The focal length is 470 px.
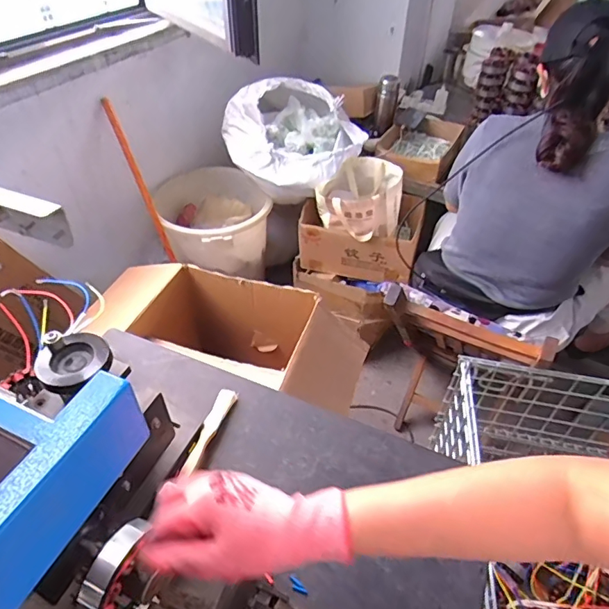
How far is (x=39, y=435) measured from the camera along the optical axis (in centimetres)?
20.1

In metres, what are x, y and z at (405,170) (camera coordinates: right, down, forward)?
(0.309, -0.409, 1.437)

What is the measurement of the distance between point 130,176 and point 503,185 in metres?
1.042

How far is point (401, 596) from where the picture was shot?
487mm

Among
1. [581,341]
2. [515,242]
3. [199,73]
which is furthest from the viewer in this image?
[199,73]

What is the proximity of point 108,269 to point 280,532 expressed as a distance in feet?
4.047

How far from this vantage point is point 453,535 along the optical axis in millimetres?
353

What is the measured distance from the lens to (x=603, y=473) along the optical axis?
1.131ft

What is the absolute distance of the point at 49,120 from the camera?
1199 mm

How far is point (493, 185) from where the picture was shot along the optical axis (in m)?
1.019

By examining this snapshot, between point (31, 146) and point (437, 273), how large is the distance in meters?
1.065

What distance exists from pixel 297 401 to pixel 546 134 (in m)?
0.722

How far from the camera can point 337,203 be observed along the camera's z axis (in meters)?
1.333

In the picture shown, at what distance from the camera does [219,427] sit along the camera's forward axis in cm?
61.6

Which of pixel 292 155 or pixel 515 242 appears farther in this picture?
pixel 292 155

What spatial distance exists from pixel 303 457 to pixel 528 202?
0.706 metres

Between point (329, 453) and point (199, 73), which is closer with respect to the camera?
point (329, 453)

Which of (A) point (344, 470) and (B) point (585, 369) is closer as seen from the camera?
(A) point (344, 470)

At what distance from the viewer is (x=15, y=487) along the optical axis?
0.185 metres

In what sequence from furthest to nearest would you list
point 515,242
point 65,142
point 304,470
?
point 65,142
point 515,242
point 304,470

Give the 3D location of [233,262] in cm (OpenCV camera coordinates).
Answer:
(-23.6, -13.9, 157.1)

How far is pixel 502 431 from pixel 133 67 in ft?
4.606

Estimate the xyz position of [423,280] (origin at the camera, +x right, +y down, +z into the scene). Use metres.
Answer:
(0.295, -0.061, 1.174)
